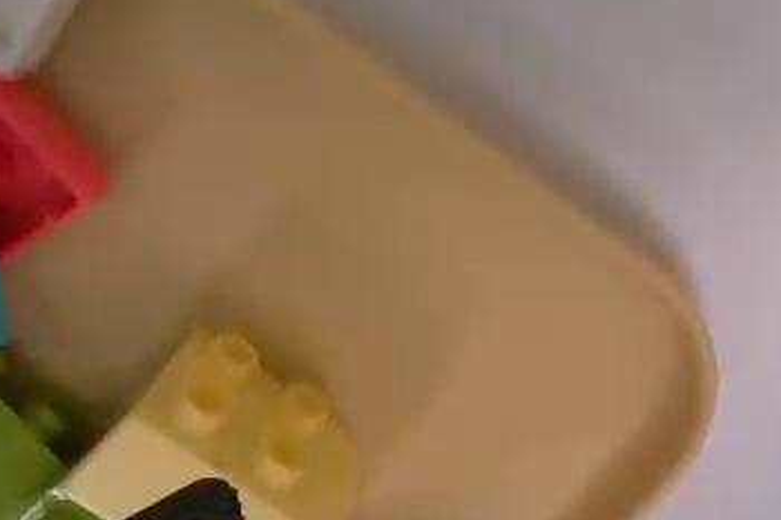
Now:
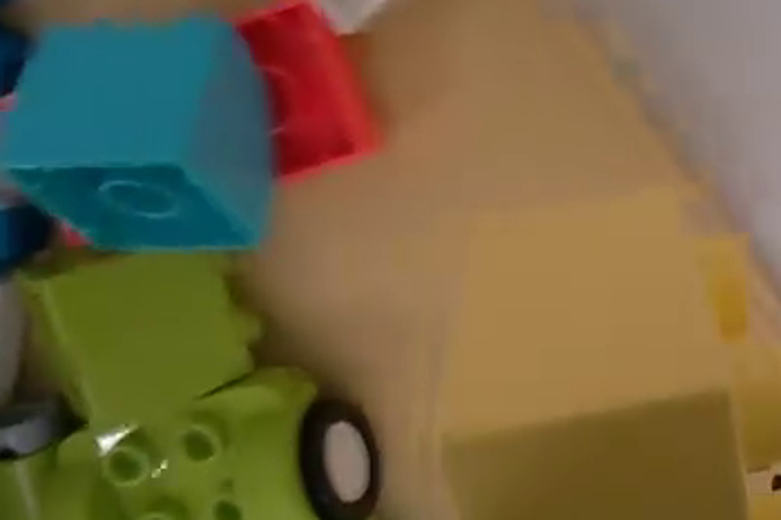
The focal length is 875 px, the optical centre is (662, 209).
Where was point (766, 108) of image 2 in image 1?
[525, 20]
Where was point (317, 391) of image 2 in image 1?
hidden
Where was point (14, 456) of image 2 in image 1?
out of view
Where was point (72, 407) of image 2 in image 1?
out of view
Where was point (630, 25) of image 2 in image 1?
out of view
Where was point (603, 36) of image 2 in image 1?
out of view
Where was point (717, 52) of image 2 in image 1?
out of view
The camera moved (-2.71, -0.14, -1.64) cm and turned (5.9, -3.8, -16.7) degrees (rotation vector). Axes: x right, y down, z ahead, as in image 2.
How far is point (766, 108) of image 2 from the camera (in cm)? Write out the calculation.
In image 1: (525, 20)
Lens distortion: small
With the camera's turn undone = (525, 20) rotated by (-5.9, 3.8, 16.7) degrees = (631, 90)
Parallax in x = 631 − 766 = -135 px
Pixels from centre = 631 − 662 = -31 px
Depth = (focal length × move right − pixels from centre × move ahead) / parallax = (875 × (-2.71) − (-31) × (-1.64)) / (-135) = (-2371.25 − 50.84) / (-135) = -2422.09 / (-135) = 17.9 cm
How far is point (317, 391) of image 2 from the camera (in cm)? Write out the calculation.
In image 1: hidden, so can't triangulate
Depth ≈ 18.9 cm
